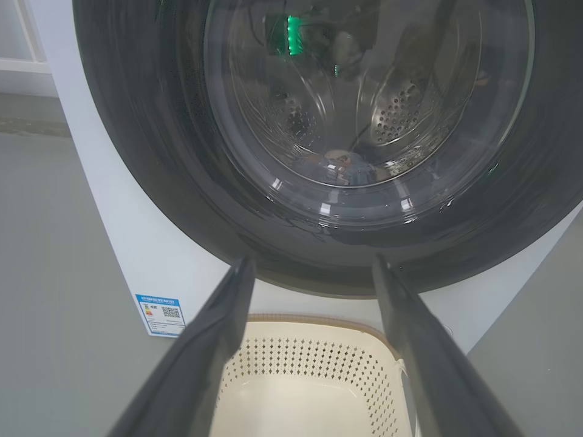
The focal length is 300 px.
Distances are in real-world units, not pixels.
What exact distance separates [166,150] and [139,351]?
0.394m

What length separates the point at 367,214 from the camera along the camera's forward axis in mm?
345

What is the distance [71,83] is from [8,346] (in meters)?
0.486

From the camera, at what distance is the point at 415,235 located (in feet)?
1.074

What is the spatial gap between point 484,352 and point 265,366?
16.51 inches

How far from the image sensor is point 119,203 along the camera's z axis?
0.361 meters

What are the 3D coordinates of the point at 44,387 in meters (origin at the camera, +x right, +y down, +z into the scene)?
(-0.371, 0.254, 0.469)

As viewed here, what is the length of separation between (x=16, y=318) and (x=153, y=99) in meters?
0.543

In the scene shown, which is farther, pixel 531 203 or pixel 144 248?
pixel 144 248

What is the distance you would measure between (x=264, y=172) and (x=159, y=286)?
0.242 meters

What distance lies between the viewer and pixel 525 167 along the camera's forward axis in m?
0.257

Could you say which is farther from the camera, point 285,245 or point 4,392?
point 4,392

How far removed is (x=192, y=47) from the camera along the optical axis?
10.25 inches

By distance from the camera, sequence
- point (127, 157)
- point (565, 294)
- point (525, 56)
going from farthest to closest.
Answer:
point (565, 294)
point (127, 157)
point (525, 56)

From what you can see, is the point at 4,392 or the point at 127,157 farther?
the point at 4,392

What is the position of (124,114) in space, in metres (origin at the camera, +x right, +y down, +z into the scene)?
(-0.140, -0.088, 0.259)

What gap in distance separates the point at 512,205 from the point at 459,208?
1.97 inches

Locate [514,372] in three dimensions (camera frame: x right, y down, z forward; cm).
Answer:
(41.5, 28.9, 51.0)

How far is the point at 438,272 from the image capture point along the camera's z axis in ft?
1.072

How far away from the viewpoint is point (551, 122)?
9.09 inches

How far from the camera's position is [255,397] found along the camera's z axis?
480mm

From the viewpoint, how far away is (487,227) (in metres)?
0.294

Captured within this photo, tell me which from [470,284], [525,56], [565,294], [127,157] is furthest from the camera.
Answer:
[565,294]
